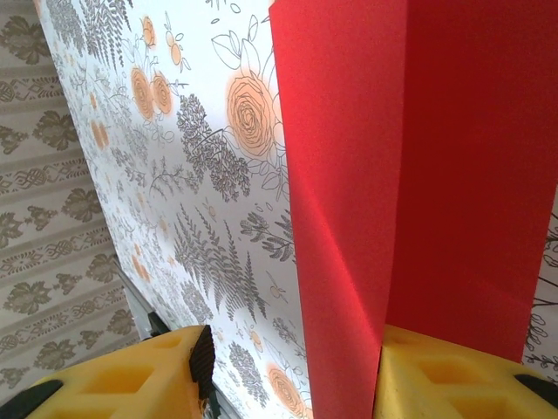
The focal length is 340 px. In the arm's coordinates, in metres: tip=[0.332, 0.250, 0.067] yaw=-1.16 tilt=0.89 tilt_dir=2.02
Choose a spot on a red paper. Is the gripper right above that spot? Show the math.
Red paper: pixel (475, 130)
Going straight down, the gripper lands at: (393, 267)
Gap right in the picture ≈ 0.016 m
Gap up in the picture ≈ 0.053 m
Picture right, in the arm's axes = (cos(yaw), sin(yaw)) = (cos(-1.16), sin(-1.16)) = (0.399, -0.917)
Picture up, in the arm's axes = (-sin(yaw), cos(yaw)) = (0.917, 0.399)
Move = gap right · picture right + gap up · picture up = 0.016 · (0.399, -0.917) + 0.053 · (0.917, 0.399) = (0.055, 0.006) m
New position = tip + move = (0.332, 0.250) + (0.055, 0.006) = (0.387, 0.256) m
Distance to move = √(0.055² + 0.006²) = 0.055 m
Lined up (within 0.02 m)? 0.055 ≥ 0.02, so no
